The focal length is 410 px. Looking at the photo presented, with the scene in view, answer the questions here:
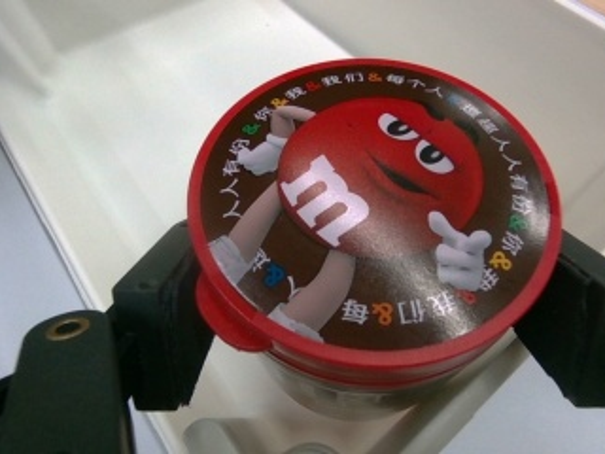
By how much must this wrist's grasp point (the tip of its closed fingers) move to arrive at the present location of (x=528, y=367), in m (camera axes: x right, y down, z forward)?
(0.074, 0.052, 0.050)

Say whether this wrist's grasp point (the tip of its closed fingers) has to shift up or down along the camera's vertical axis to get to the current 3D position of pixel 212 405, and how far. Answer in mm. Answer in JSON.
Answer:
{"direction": "down", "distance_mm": 61}

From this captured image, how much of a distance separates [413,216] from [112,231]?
17.6cm

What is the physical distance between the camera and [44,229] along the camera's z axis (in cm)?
20.8

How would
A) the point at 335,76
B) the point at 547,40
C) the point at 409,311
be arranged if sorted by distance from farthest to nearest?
the point at 547,40 → the point at 335,76 → the point at 409,311

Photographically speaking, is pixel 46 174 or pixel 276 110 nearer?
pixel 276 110

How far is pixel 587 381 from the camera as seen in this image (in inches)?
2.64

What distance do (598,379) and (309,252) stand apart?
0.06 m

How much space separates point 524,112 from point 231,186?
17.2cm

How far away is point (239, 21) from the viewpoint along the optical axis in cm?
28.2

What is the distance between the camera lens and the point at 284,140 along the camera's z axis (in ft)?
0.23

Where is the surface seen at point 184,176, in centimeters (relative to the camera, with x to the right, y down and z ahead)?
(-6.0, -2.6, 21.8)

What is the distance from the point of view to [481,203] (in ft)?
0.20

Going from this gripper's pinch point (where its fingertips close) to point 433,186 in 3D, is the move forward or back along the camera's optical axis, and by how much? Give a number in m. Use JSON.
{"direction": "back", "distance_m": 0.048}

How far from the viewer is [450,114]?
7.1 centimetres

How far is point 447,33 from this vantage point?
0.654 ft

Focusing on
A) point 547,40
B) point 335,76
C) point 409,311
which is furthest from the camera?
point 547,40

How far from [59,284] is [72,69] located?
0.462 feet

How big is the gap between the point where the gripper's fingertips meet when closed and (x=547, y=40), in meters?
0.13

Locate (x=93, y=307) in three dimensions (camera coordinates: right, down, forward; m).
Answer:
(-0.075, 0.029, 0.156)

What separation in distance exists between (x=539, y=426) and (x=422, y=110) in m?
0.14

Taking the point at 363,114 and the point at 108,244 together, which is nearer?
the point at 363,114

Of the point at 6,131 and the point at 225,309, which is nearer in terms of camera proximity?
the point at 225,309

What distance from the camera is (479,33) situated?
185mm

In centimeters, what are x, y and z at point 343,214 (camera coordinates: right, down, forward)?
(0.6, -0.2, 6.2)

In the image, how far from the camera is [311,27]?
0.28 meters
